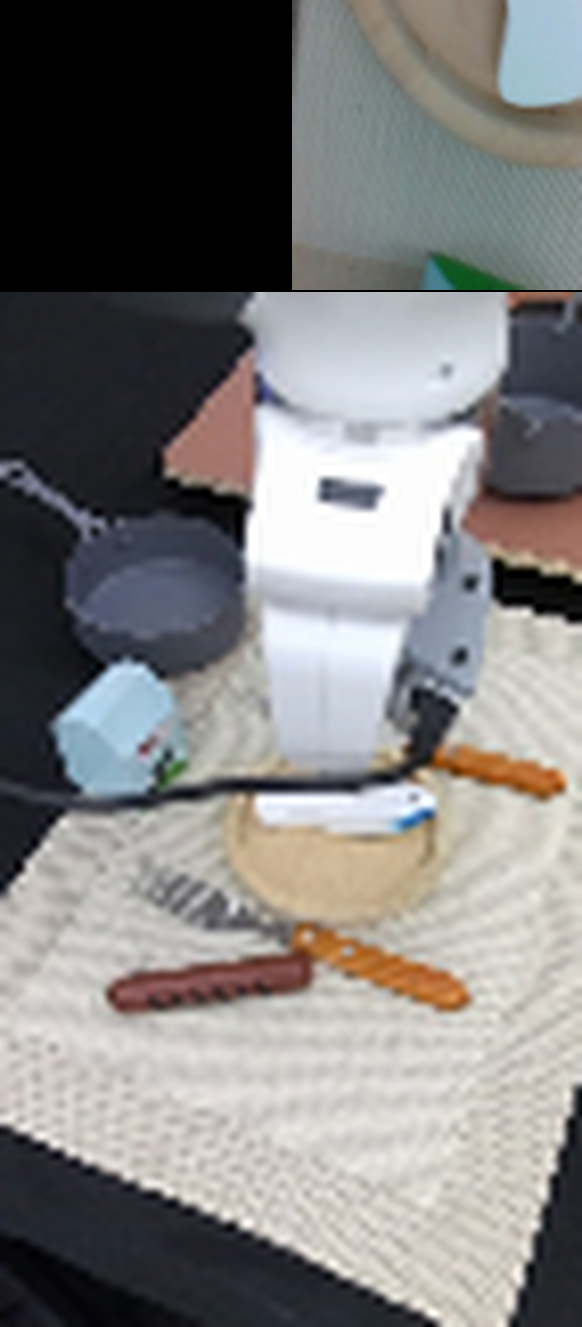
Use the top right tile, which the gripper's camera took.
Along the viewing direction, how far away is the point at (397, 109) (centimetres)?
approx. 17.3 centimetres
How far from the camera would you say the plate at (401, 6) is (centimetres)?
approx. 14.9 centimetres
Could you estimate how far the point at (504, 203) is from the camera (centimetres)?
approx. 18.2 centimetres
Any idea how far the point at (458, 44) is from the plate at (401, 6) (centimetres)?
approx. 1.7 centimetres
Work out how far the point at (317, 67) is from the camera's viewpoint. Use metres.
approx. 0.170 metres
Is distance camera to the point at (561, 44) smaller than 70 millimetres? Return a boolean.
false
